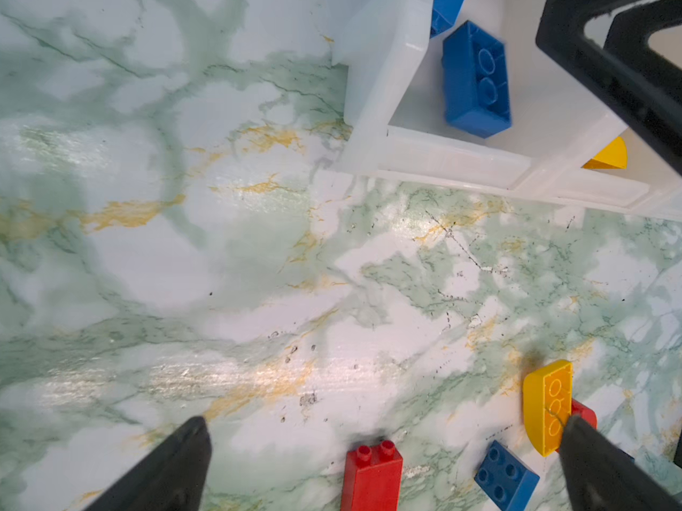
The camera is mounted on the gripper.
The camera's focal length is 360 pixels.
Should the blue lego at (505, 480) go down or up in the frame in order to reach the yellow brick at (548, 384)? up
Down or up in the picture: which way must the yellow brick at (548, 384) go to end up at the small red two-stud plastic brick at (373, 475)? down
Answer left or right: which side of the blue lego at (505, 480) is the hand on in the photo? left
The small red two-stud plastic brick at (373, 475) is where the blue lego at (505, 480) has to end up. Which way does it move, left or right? left
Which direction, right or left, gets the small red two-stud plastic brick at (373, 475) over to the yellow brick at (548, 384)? right
